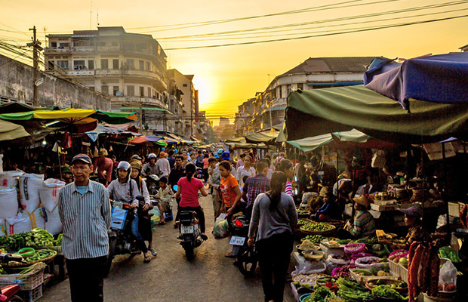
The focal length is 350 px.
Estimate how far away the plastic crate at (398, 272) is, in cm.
508.6
